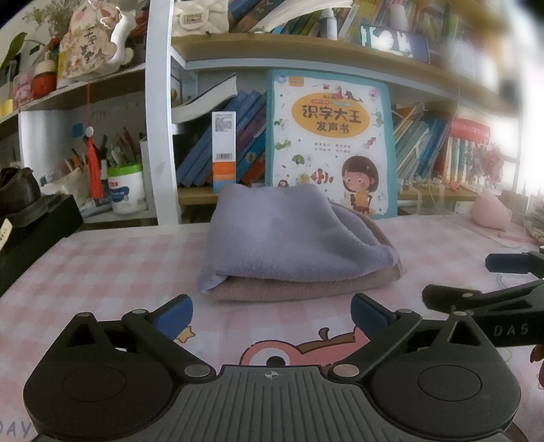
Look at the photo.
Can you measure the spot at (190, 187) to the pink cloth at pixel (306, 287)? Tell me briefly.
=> I'd say 0.356 m.
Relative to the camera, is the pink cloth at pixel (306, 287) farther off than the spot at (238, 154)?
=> No
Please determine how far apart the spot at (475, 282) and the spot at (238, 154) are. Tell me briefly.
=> roughly 0.449 m
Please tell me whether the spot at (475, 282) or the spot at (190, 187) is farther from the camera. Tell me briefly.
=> That would be the spot at (190, 187).
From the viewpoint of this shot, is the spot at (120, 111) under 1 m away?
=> Yes
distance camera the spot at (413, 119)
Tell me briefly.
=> Close to 0.484 m.
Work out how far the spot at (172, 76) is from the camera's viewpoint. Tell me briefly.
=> The camera is 0.455 m from the spot at (172, 76).
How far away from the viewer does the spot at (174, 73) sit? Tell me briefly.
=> It's about 0.443 m away.
